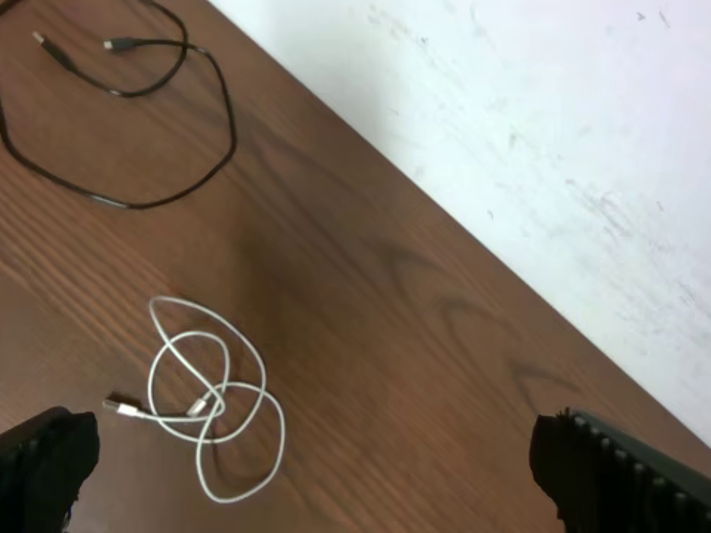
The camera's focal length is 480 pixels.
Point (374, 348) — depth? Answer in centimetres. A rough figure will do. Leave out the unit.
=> 49
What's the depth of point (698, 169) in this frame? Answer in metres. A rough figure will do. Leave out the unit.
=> 0.41
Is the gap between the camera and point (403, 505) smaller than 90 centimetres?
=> yes
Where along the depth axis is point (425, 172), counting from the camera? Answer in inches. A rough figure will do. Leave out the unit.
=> 22
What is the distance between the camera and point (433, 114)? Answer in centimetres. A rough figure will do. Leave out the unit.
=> 50
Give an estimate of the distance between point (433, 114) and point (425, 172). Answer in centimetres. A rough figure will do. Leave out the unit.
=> 8
